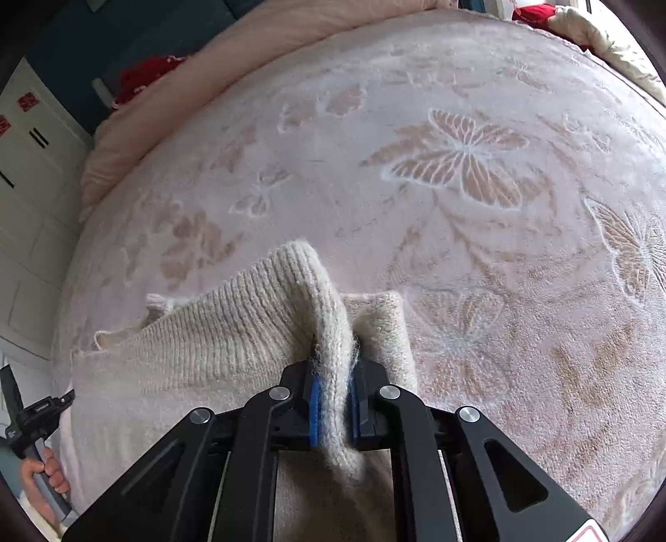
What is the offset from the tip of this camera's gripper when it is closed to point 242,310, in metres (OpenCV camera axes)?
(-0.052, -0.020, 0.006)

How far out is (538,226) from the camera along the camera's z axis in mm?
117

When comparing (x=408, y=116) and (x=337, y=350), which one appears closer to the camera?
(x=337, y=350)

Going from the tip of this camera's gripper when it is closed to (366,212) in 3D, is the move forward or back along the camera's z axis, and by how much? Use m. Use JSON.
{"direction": "forward", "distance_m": 0.038}

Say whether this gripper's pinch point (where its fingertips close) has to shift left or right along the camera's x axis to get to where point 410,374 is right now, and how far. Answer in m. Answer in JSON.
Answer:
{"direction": "right", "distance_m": 0.032}

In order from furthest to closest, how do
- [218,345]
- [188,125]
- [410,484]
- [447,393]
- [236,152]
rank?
[188,125]
[236,152]
[218,345]
[447,393]
[410,484]

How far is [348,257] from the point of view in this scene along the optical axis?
15.5 cm

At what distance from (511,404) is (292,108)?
1.188 feet

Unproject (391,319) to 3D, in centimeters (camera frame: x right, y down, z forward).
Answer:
(2.6, 1.8, 11.4)

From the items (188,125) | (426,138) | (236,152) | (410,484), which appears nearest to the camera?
(410,484)

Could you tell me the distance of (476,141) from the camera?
161 mm

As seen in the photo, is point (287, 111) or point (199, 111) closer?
point (287, 111)

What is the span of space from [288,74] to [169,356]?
19.95 inches

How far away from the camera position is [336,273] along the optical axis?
153mm

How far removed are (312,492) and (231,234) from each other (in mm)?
195

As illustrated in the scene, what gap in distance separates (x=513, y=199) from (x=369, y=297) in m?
0.116

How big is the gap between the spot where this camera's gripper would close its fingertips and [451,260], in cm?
7.9

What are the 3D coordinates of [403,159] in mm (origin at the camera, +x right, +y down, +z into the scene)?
(53, -93, 177)

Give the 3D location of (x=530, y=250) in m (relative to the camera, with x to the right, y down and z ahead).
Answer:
(0.112, -0.017, 0.114)

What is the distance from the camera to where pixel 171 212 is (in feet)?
0.839

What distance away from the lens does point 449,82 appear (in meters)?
0.215

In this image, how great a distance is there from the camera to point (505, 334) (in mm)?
104

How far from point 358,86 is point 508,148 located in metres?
0.207

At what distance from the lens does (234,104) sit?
0.389m

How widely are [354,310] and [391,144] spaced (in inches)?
5.83

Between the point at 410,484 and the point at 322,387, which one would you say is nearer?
the point at 410,484

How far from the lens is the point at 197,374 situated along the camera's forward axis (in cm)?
13.3
